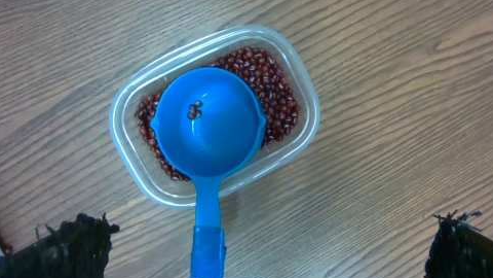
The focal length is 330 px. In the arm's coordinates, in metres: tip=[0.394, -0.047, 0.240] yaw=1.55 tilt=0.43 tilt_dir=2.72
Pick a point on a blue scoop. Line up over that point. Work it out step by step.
Blue scoop: pixel (210, 142)
Going straight down, the gripper lands at: (236, 149)
Error right in the picture ≈ -0.021 m
Error up in the picture ≈ 0.005 m
Picture right, in the arm's axes = (cos(yaw), sin(yaw)) = (cos(1.55), sin(1.55)) = (0.021, 1.000)
Picture up, in the arm's axes = (-sin(yaw), cos(yaw)) = (-1.000, 0.021)
Move = error right × picture right + error up × picture up = -0.021 × (0.021, 1.000) + 0.005 × (-1.000, 0.021) = (-0.005, -0.021) m
New position = tip + move = (0.394, -0.047) + (-0.005, -0.021) = (0.389, -0.068) m
Distance to move = √((-0.005)² + (-0.021)²) = 0.022 m
Lined up to begin with (within 0.02 m)? 0.022 ≥ 0.02, so no
